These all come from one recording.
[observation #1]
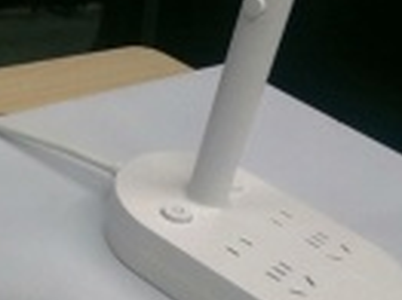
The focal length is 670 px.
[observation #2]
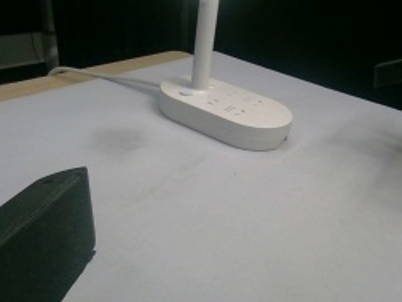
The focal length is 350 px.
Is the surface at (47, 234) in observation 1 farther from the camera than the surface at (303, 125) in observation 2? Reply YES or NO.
NO.

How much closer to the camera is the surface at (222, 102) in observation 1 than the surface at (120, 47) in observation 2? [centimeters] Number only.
202.8

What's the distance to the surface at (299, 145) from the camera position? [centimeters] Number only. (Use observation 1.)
52.6

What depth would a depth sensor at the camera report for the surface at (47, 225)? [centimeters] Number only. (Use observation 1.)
35.7

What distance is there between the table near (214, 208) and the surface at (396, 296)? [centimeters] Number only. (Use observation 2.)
15.1

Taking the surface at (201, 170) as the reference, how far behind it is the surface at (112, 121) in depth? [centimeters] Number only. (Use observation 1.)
13.5

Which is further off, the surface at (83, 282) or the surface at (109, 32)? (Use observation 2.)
surface at (109, 32)

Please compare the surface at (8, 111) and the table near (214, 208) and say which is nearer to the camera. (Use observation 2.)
table near (214, 208)

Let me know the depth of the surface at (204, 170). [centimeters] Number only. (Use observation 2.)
34.5

